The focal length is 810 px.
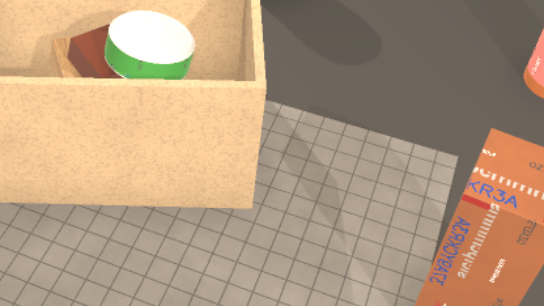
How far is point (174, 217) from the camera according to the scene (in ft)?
2.61

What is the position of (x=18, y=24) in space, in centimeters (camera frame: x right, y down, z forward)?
(-27.7, -14.2, 85.6)

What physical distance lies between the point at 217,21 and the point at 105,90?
0.761 ft

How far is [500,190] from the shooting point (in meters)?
0.60

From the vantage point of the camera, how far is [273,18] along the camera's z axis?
1008mm

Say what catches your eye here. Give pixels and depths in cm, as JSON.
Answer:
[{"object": "box", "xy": [496, 242], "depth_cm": 61.9}, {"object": "can", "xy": [149, 46], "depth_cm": 74.3}]

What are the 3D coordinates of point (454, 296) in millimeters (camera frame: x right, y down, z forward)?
(145, 115, 685)

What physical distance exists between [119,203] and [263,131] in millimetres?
182

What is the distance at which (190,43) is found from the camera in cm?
76.5

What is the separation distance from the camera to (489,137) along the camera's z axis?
635mm

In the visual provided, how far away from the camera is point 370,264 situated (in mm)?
785

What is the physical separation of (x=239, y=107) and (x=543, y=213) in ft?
0.83

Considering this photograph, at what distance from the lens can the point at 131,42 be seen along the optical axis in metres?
0.74

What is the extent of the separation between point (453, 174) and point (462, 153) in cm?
3.4

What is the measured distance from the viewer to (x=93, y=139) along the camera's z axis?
0.72m
